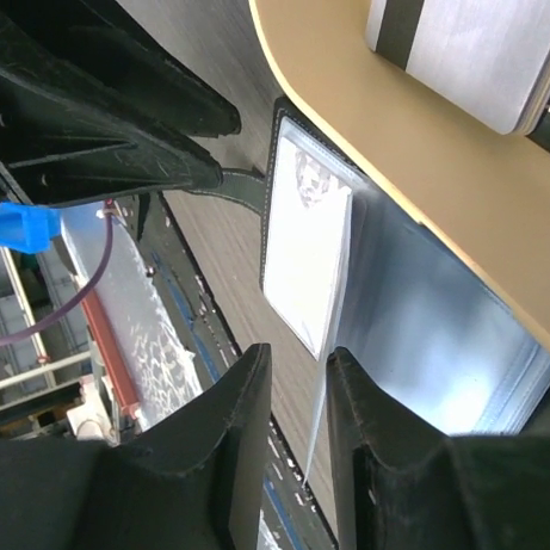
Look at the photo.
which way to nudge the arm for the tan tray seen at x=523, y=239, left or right right
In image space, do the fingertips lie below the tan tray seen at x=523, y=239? yes
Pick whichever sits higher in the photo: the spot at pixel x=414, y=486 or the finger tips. the finger tips
